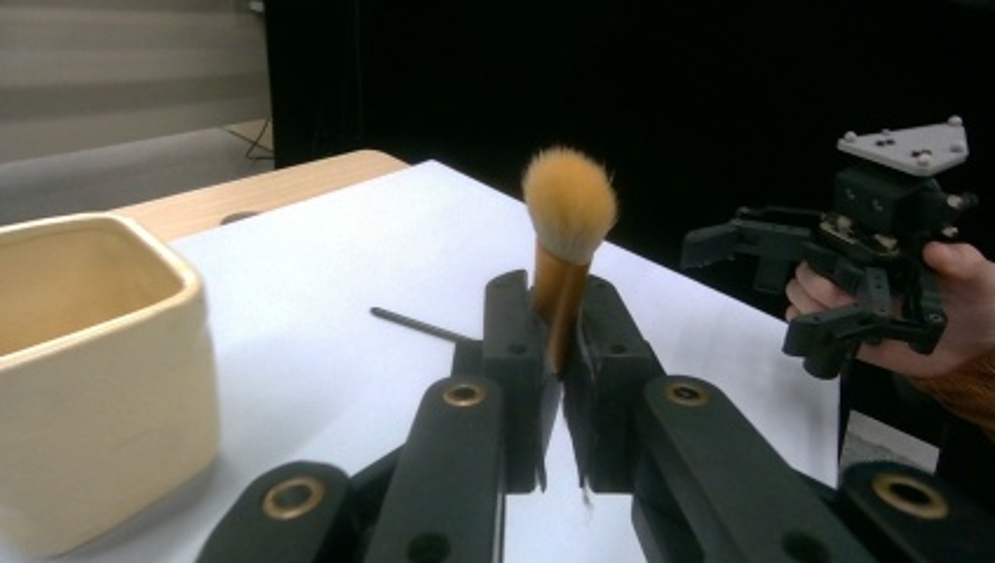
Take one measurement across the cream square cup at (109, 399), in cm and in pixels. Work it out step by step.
Physical size ≈ 13.4 cm
Edge pixels: (109, 214), (109, 528)
Size in pixels = 528 - 214 = 314 px
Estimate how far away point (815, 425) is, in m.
0.39
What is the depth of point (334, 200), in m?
0.51
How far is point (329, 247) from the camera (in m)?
0.44
